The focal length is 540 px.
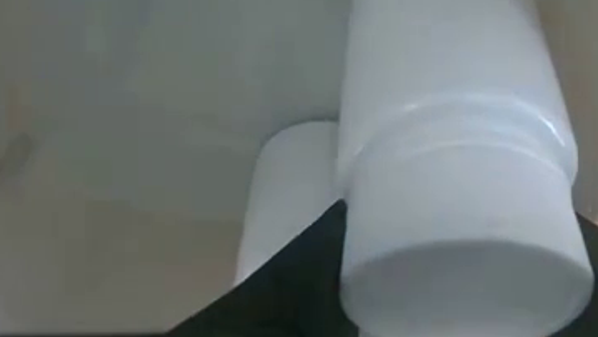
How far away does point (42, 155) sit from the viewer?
6.72 inches

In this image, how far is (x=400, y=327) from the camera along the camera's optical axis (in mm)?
77

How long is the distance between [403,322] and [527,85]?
0.133ft

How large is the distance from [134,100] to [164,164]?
0.026 meters

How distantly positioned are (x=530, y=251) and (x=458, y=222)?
0.010 metres

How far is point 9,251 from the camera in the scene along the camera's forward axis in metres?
0.202

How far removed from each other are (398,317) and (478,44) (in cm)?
4.5

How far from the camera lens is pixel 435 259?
0.223 ft

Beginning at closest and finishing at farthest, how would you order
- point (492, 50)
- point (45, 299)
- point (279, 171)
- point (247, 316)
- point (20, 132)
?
point (247, 316) < point (492, 50) < point (279, 171) < point (20, 132) < point (45, 299)

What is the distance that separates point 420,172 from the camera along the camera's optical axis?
0.073 m

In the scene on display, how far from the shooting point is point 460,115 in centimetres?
7.7

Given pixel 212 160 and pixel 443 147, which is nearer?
pixel 443 147

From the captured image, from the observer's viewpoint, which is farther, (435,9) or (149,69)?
(149,69)

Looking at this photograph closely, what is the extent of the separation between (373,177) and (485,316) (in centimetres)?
2.5

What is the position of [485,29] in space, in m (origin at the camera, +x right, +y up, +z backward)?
(0.032, 0.024, -0.088)

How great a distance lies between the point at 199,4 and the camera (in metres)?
0.132

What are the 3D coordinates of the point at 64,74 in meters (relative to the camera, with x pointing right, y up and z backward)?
(-0.060, 0.025, -0.148)

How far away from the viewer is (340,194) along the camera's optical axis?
0.087 meters

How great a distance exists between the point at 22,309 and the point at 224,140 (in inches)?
4.71

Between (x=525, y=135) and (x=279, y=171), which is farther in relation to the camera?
(x=279, y=171)

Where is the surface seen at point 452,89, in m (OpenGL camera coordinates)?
(0.023, 0.012, -0.078)

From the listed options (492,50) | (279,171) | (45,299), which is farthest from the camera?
(45,299)

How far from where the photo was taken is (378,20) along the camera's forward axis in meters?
0.100
